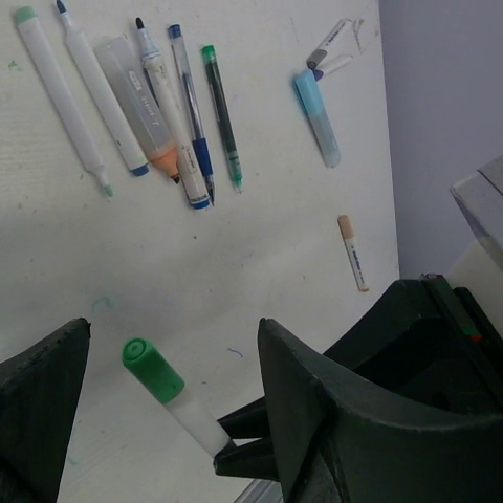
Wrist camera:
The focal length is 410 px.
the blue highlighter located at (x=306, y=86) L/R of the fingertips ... right
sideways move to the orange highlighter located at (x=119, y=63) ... left: 3.9 cm
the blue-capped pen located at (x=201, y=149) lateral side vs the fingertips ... right
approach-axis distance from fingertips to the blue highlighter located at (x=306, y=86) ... 32.9 cm
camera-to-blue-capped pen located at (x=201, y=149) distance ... 31.7 cm
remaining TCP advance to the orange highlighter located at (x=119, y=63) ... 18.0 cm
